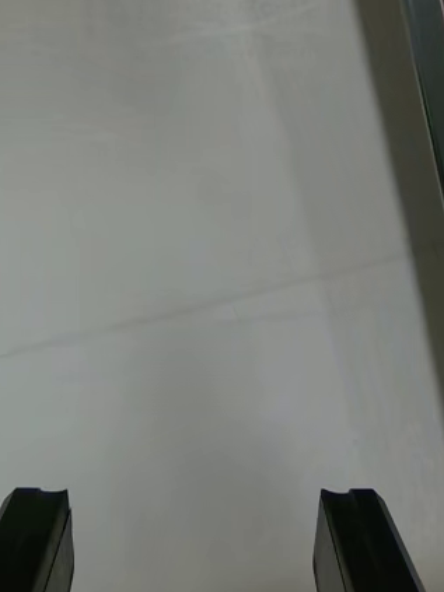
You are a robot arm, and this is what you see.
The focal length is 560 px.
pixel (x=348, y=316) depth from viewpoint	211 mm
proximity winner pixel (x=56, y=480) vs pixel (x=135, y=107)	Pixel (x=135, y=107)
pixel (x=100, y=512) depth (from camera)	237 mm
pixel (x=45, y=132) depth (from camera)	192 mm
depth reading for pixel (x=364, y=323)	212 mm
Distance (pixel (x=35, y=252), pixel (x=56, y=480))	96 mm
